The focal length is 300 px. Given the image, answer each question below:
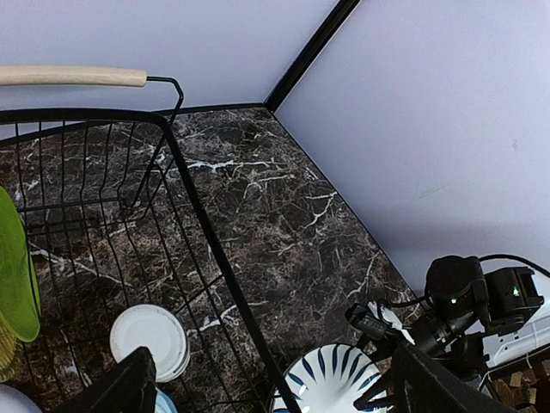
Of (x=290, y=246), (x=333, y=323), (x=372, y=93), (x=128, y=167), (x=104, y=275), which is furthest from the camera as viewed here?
(x=372, y=93)

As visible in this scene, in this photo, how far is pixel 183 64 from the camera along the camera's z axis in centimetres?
49.4

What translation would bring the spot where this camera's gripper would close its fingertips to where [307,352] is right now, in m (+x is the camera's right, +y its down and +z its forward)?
(0.051, 0.142, 0.273)

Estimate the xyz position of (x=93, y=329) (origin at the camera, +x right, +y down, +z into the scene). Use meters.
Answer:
(-0.198, 0.138, 0.274)

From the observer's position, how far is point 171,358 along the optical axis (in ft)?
0.69

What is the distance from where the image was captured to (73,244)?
314 mm

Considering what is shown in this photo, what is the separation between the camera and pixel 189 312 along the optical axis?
0.32 meters

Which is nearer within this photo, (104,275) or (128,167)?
(104,275)

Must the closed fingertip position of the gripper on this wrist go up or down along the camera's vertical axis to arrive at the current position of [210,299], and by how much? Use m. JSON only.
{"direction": "down", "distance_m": 0.059}

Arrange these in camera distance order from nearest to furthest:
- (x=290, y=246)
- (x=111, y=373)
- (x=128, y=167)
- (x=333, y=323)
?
(x=111, y=373) → (x=128, y=167) → (x=333, y=323) → (x=290, y=246)

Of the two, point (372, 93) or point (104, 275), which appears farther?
point (372, 93)

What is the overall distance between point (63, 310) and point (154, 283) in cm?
12.3

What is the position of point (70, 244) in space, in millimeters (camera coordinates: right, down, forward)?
(-248, 47, 312)

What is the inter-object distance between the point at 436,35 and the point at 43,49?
0.73 metres

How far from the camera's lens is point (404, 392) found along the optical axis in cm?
8.0

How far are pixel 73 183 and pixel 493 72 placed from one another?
79.0 centimetres

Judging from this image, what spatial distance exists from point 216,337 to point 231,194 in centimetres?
24.7

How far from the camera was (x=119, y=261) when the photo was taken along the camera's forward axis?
339mm

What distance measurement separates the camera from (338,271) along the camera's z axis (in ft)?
1.77

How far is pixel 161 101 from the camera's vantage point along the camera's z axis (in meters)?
0.54

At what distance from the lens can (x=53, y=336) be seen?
243 mm

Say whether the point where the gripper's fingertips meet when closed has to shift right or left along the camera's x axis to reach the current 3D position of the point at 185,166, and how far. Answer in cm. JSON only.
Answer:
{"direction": "left", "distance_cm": 8.5}

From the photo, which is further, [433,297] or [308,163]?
[308,163]

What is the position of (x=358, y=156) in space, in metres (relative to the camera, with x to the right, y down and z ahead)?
(0.229, -0.129, 0.714)

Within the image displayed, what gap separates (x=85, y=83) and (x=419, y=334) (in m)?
0.47

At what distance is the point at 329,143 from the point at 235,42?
0.36m

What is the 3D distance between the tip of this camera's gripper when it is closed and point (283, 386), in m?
0.14
